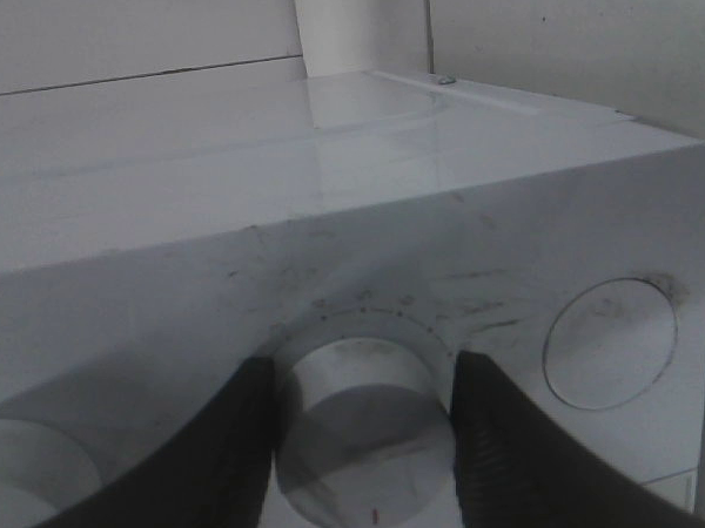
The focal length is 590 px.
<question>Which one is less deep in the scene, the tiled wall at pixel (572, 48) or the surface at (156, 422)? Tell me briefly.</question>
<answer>Closer: the surface at (156, 422)</answer>
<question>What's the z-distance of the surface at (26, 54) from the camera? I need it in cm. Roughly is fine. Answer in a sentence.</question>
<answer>That's 80 centimetres.</answer>
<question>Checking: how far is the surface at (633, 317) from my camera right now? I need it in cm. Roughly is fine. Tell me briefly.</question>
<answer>Looks like 14 centimetres.</answer>
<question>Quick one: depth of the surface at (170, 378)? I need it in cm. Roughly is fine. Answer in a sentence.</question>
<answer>It's roughly 12 centimetres from the lens.</answer>
